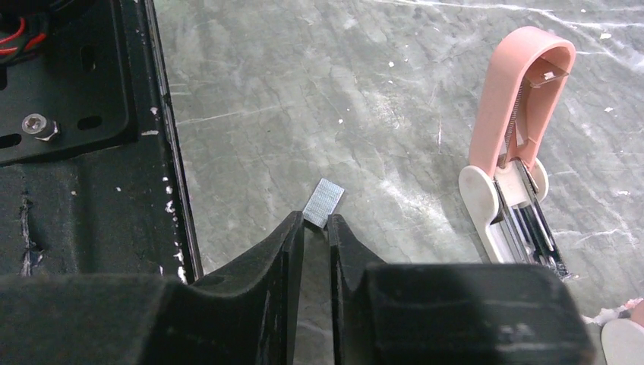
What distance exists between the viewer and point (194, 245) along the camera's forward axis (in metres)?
0.149

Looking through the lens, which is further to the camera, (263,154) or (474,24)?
(474,24)

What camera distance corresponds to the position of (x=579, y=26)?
0.193 metres

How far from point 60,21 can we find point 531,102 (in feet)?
0.742

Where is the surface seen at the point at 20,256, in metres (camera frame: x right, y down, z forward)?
(-0.131, 0.032, 0.139)

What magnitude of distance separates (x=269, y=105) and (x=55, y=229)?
0.369 ft

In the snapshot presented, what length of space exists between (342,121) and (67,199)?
0.442 ft

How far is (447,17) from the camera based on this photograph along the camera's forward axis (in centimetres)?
19.0

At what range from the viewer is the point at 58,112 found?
0.155 m

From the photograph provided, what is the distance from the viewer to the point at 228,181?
158mm

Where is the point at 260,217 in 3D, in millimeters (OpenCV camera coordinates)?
(-31, 17, 154)

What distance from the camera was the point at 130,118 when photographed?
158mm

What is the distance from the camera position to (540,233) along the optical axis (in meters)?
0.141

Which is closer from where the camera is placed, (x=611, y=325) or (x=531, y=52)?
(x=531, y=52)

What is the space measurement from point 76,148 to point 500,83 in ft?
0.599

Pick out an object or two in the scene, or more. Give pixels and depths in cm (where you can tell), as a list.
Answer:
- black mounting rail (91, 152): 15.7 cm
- open salmon-pink stapler (517, 99)

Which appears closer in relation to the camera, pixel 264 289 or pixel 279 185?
pixel 264 289

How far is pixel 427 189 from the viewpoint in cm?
16.1
